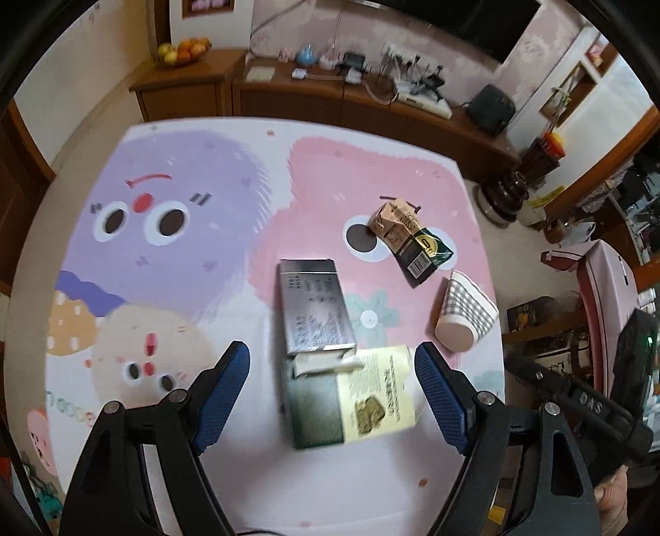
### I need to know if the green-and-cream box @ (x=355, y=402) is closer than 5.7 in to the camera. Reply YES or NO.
NO

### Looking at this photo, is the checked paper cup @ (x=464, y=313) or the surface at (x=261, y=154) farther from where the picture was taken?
the surface at (x=261, y=154)

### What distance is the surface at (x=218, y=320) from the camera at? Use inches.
9.6 in

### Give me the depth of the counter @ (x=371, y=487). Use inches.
8.3 in

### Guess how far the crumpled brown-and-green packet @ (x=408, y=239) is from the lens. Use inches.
11.5 in

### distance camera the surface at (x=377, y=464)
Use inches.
8.7 in

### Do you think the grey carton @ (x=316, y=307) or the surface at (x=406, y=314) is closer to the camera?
the grey carton @ (x=316, y=307)

